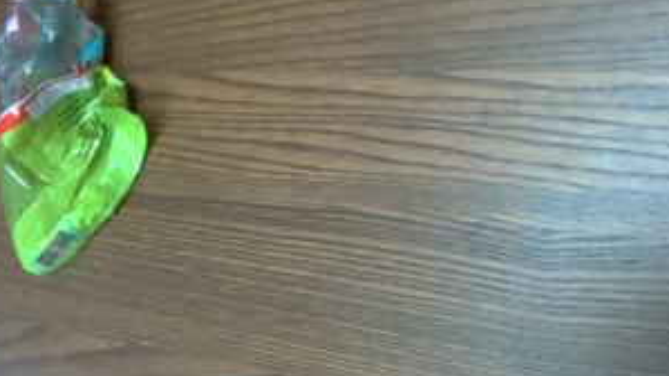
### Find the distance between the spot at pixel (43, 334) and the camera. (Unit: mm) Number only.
475

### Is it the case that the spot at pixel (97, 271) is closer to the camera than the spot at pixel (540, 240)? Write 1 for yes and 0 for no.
0

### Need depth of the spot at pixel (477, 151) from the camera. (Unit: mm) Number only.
350

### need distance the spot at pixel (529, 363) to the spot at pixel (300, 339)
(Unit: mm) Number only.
122

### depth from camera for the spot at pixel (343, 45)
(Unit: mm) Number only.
383

